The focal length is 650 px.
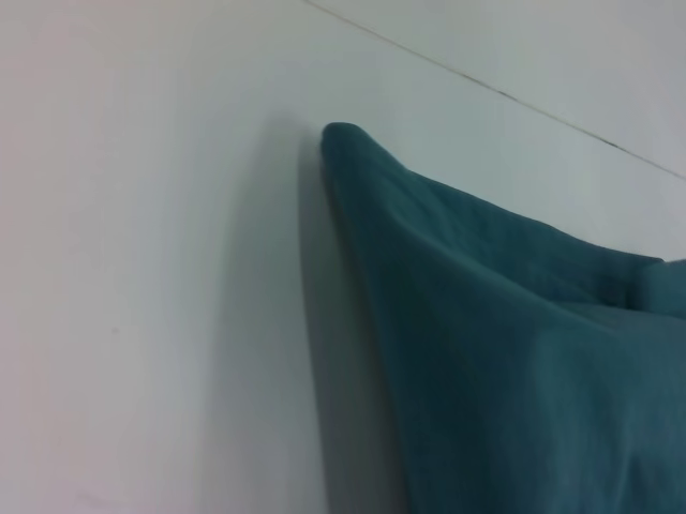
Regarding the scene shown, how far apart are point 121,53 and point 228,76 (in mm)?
43

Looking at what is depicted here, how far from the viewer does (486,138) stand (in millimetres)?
362

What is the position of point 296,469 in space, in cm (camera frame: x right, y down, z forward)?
(-1.3, 6.7, 21.1)

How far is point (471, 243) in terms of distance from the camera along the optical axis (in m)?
0.311

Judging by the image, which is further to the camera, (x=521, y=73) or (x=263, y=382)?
(x=521, y=73)

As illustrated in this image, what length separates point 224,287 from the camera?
0.222 metres

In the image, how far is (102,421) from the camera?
0.597 feet

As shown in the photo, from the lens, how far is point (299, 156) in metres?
0.268

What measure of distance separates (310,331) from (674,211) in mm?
353

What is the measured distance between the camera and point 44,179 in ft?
0.657

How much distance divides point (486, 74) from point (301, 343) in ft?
0.766

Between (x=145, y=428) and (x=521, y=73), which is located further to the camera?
(x=521, y=73)

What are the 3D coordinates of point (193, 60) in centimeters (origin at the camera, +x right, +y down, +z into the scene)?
(-5.5, -7.8, 25.6)

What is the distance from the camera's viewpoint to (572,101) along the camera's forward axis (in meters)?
0.448

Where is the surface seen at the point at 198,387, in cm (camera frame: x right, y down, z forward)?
(-4.2, 3.9, 20.2)

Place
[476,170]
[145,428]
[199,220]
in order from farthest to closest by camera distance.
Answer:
[476,170] → [199,220] → [145,428]

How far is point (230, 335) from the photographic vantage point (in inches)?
8.53

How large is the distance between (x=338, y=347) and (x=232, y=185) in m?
0.072

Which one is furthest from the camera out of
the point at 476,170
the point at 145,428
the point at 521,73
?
the point at 521,73

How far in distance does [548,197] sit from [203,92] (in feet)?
0.705

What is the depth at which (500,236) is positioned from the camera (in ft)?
1.075

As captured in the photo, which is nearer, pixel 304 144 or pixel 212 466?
pixel 212 466

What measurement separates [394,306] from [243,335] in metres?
0.057
